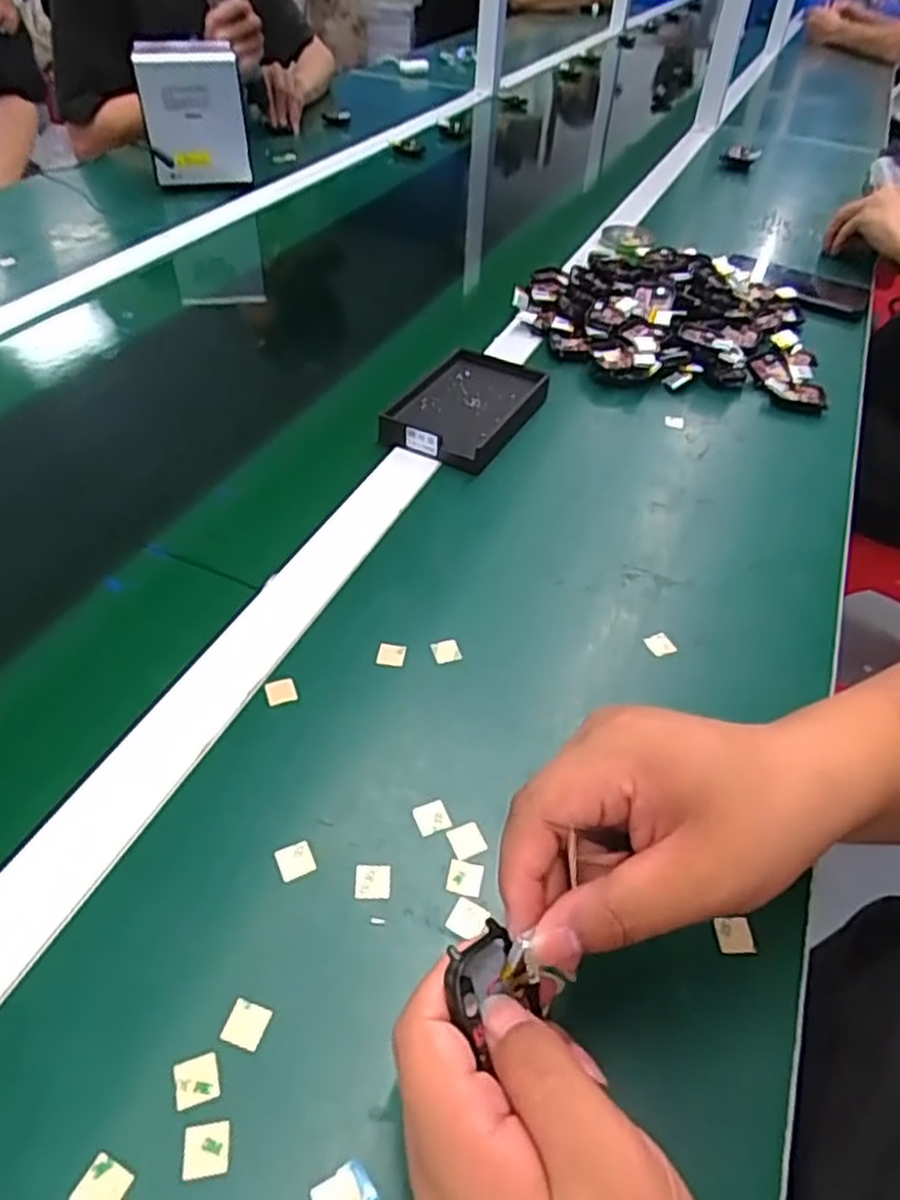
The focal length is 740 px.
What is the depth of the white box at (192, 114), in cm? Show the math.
Edges: (194, 39), (194, 188)
Actual size ~ 19.5 cm
Size in pixels = 188 - 39 = 149 px
Depth = focal length * actual size / size in pixels = 740 * 19.5 / 149 = 96.8 cm
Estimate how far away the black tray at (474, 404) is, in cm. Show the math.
Edges: (379, 441), (548, 377)
Actual size ~ 14.9 cm
Size in pixels = sqrt((548 - 379)**2 + (441 - 377)**2) = 181 px
Depth = focal length * actual size / size in pixels = 740 * 14.9 / 181 = 60.9 cm
